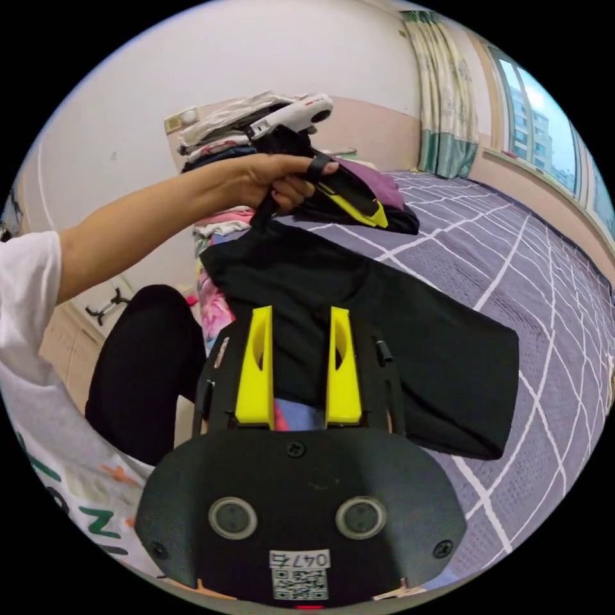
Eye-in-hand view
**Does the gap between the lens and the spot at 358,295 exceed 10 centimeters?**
Yep.

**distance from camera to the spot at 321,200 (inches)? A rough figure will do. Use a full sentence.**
From where the picture was taken, the spot at 321,200 is about 15 inches away.

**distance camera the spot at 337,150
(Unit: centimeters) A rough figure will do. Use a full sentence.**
The spot at 337,150 appears at a camera distance of 64 centimeters.

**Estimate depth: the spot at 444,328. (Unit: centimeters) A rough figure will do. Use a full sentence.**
The spot at 444,328 lies at roughly 19 centimeters from the camera.

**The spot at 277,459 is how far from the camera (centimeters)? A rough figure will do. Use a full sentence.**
From the viewpoint of this photo, the spot at 277,459 is 4 centimeters away.

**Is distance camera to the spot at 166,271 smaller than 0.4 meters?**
Nope.

